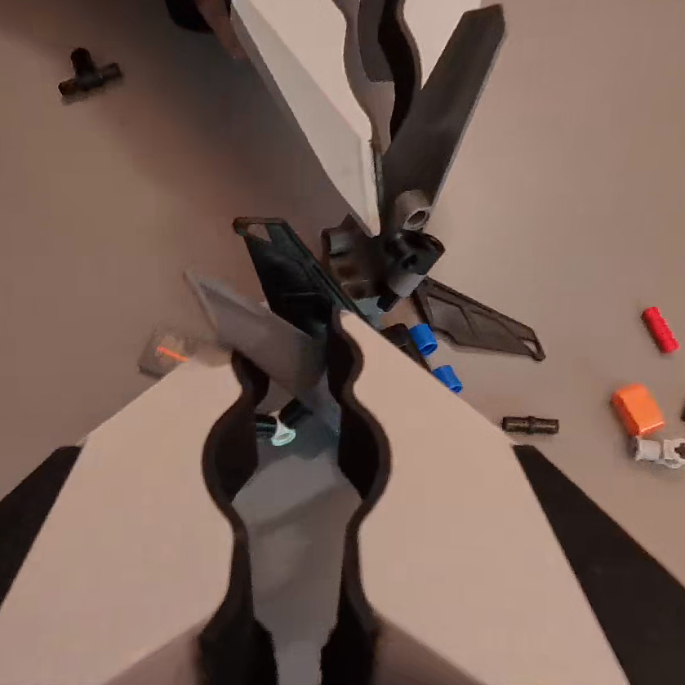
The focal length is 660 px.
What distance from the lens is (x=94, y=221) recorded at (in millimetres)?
233

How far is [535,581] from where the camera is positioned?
7.5cm

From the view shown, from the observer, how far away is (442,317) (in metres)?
0.218

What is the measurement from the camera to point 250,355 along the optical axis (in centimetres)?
12.1

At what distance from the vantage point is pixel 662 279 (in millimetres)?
226

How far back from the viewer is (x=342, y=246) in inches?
7.50

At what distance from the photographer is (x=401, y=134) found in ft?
0.551

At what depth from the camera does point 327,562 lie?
0.192 metres
